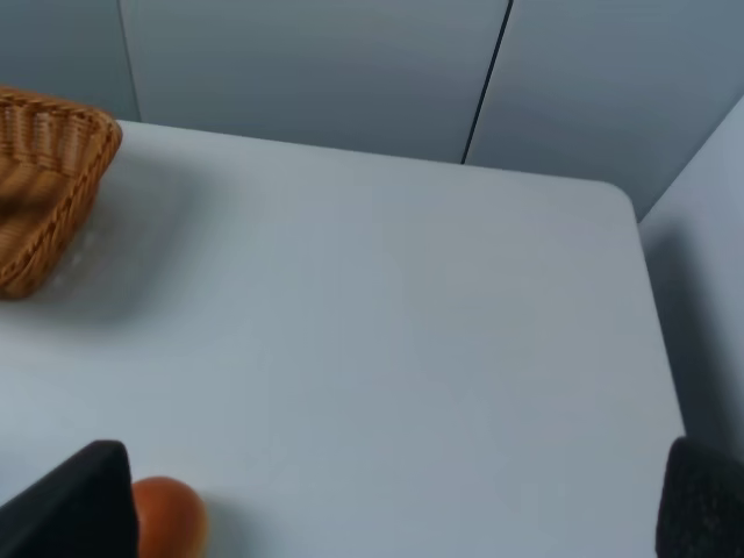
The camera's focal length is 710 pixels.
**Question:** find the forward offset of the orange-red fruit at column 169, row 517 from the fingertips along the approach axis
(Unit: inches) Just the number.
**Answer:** 9.5

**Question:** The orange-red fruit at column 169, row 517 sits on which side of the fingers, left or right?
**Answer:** left

